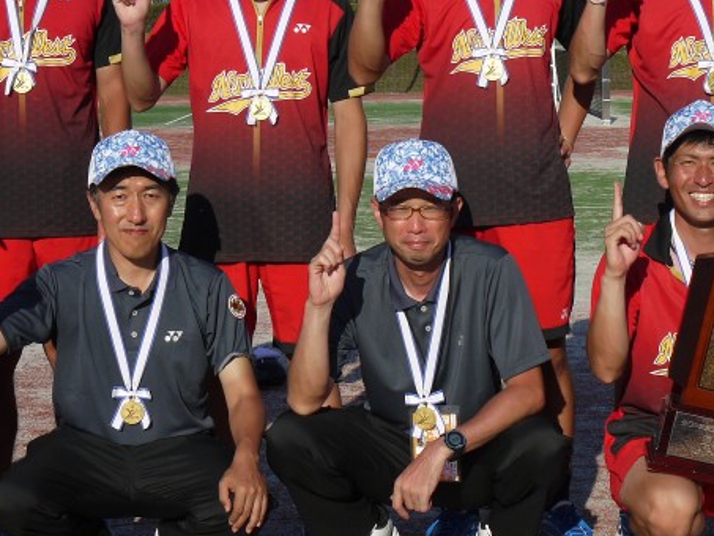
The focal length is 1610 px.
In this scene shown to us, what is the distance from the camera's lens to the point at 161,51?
6129mm

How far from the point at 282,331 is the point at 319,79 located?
99 centimetres

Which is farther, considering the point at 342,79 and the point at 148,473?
the point at 342,79

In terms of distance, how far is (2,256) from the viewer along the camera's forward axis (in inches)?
232

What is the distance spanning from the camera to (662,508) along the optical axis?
496 centimetres

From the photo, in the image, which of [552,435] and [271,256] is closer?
[552,435]

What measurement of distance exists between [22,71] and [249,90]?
0.82 m

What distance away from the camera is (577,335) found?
30.6 feet

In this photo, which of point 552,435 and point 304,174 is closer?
point 552,435

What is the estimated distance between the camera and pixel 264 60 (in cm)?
603

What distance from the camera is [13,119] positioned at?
5846mm

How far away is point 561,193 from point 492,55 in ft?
1.93

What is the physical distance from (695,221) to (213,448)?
1.74 meters

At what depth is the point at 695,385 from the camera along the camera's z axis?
16.1 feet

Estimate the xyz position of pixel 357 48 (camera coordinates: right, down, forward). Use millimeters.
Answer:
(1, -816, 5958)

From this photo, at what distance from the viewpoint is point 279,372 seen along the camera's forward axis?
8.48m

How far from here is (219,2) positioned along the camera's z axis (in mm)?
6098

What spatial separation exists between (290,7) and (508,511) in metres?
2.09

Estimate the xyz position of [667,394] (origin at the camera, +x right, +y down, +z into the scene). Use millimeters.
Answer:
(1006, 411, 5175)

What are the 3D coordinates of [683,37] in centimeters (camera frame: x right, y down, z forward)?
(121, -86, 592)

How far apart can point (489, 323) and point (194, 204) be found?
4.70 ft
